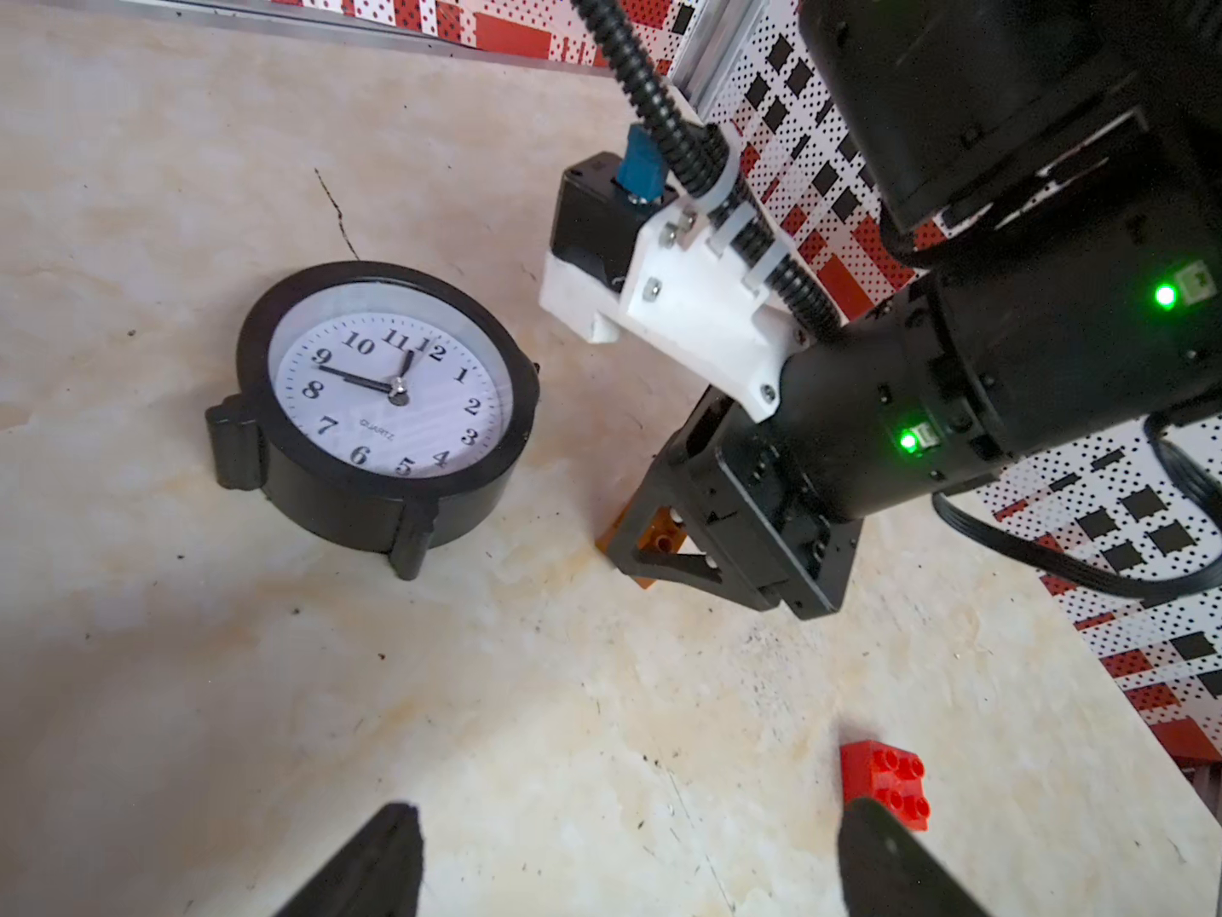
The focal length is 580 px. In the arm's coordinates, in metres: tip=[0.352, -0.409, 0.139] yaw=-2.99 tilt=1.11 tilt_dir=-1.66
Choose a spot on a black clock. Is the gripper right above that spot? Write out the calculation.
Black clock: pixel (377, 417)
Where the gripper would land: (458, 873)
Error right in the image ≈ -0.060 m
Error up in the image ≈ 0.137 m
Image right, in the arm's axes = (cos(yaw), sin(yaw)) = (cos(-2.99), sin(-2.99)) = (-0.989, -0.151)
Image up, in the arm's axes = (-sin(yaw), cos(yaw)) = (0.151, -0.989)
Move = error right × image right + error up × image up = -0.060 × (-0.989, -0.151) + 0.137 × (0.151, -0.989) = (0.080, -0.126) m
Target = tip + move = (0.352, -0.409) + (0.080, -0.126) = (0.432, -0.535) m
Distance to move = √(0.080² + (-0.126)²) = 0.149 m
Lined up (within 0.02 m)? 0.149 ≥ 0.02, so no
